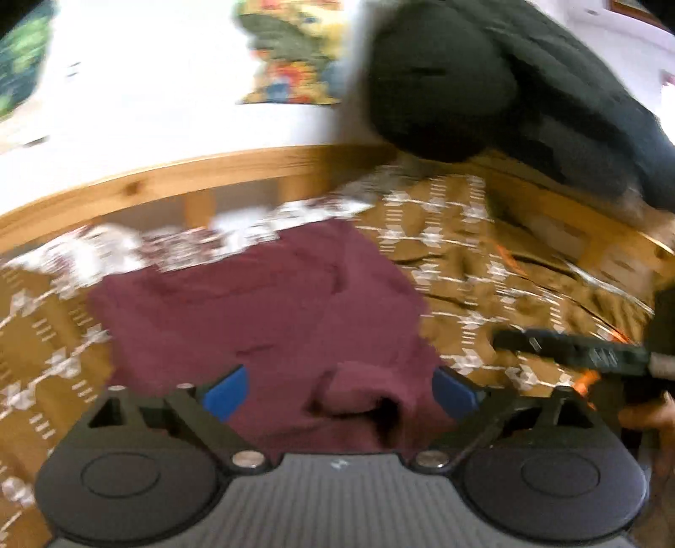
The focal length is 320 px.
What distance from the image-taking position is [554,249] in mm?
536

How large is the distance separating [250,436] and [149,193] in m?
0.385

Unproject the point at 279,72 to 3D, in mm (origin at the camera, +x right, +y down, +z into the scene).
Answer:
(-119, -431, 492)

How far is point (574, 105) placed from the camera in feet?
0.976

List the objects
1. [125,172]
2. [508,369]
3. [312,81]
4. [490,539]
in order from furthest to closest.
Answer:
[312,81]
[125,172]
[508,369]
[490,539]

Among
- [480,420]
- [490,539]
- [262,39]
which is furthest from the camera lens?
[262,39]

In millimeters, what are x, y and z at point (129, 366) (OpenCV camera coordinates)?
(-201, 69, 243)

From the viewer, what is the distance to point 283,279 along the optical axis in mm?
394

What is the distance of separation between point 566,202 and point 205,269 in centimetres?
65.0

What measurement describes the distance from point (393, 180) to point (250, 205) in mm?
271

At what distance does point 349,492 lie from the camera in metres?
0.050

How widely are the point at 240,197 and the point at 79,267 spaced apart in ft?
1.004

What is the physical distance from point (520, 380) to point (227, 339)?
0.335 m

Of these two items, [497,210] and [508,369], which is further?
[497,210]

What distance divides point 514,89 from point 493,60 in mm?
58

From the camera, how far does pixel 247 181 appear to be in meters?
0.518

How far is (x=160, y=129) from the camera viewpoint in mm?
411

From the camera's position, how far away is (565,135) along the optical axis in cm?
37.4

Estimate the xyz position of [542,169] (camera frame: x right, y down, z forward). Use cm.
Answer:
(37.5, -23.0, 46.1)

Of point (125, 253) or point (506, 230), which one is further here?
point (506, 230)

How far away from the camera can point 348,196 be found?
0.571 meters

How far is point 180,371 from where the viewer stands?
26.8cm

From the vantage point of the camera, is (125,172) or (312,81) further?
(312,81)
